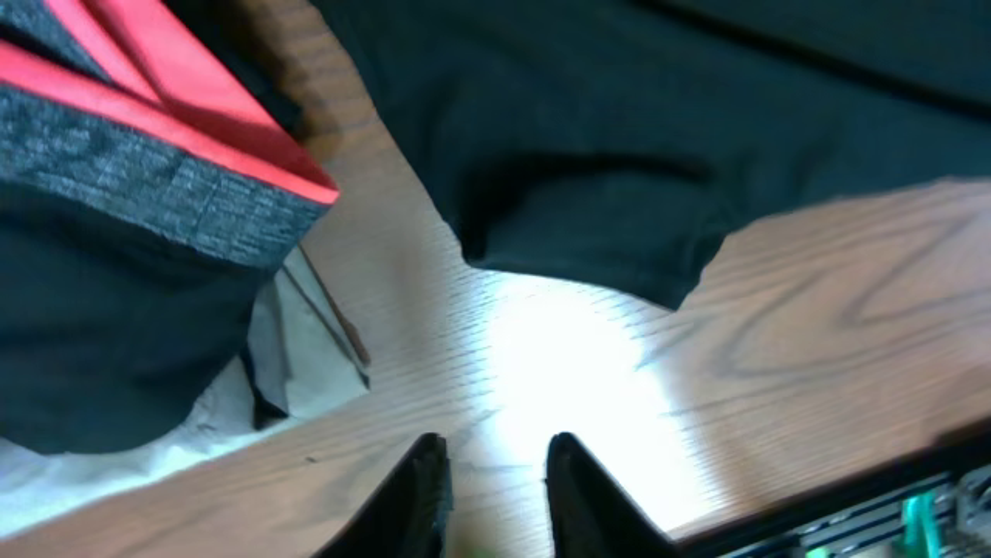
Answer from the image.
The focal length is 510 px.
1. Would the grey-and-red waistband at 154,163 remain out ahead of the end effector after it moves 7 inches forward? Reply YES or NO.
NO
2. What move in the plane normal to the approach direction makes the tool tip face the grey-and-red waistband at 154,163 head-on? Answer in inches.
5.0 inches to the left, then 1.2 inches up
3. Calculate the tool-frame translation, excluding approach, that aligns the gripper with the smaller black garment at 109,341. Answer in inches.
6.1 inches to the left, then 1.5 inches down
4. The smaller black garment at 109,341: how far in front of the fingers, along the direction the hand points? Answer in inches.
approx. 3.8 inches
